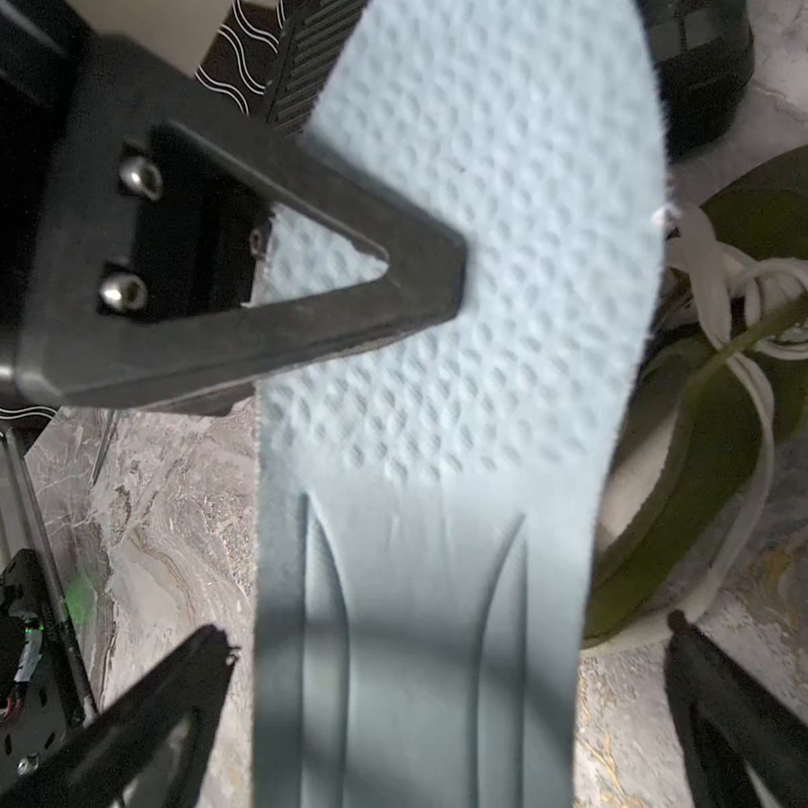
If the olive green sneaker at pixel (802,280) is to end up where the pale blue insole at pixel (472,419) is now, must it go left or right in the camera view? left
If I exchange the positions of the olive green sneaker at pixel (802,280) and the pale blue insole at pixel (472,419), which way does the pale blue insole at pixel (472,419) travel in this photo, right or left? right
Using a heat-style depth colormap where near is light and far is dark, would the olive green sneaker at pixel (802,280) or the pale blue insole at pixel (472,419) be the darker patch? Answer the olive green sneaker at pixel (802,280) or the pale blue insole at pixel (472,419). the olive green sneaker
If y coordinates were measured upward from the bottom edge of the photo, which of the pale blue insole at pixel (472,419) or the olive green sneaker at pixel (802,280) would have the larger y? the olive green sneaker
